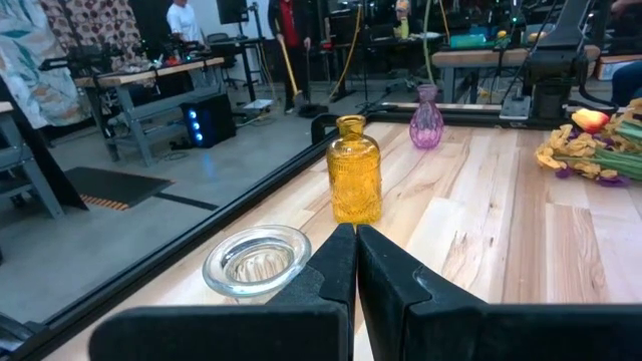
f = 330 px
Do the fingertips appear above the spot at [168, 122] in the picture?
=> No.
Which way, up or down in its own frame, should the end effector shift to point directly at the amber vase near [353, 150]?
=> In gripper coordinates, the vertical direction toward the amber vase near [353, 150] is down.
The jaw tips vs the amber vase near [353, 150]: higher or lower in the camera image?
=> In the camera image, the jaw tips appear lower than the amber vase near [353, 150].
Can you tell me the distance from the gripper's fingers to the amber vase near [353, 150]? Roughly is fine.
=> Right now, the amber vase near [353, 150] is 0.26 m from the gripper tips.
